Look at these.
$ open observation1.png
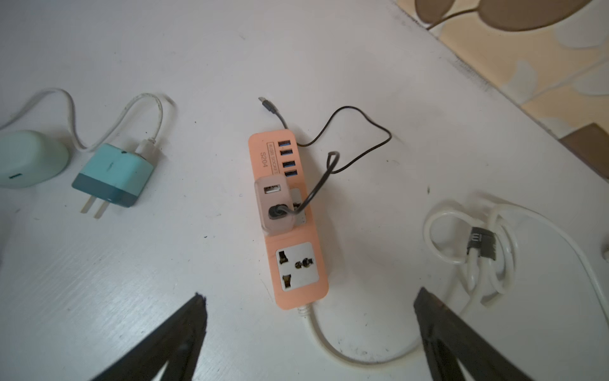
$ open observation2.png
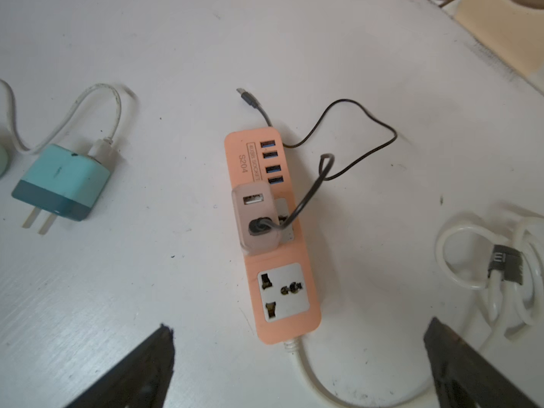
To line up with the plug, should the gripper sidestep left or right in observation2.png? left
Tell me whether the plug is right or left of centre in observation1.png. left
